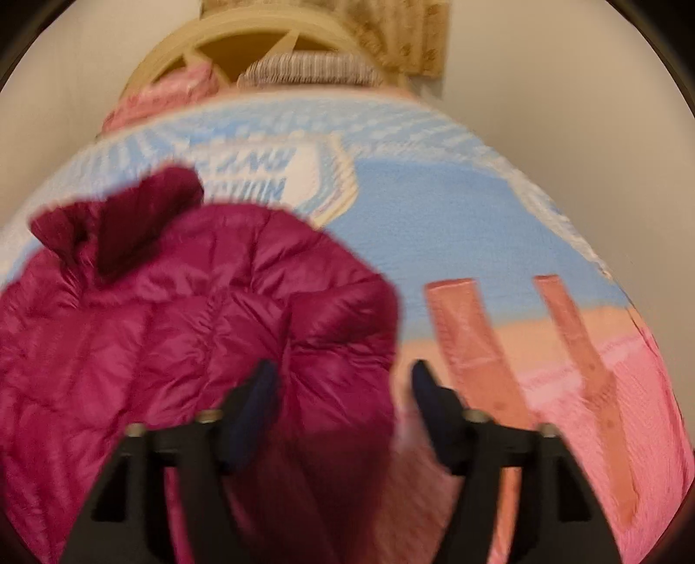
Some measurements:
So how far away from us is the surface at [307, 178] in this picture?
~28.6 centimeters
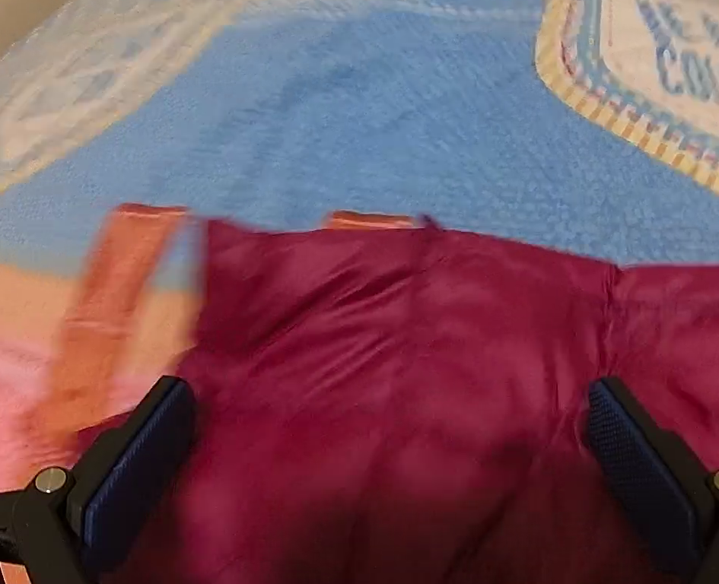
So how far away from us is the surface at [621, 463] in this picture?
~8.9 centimeters
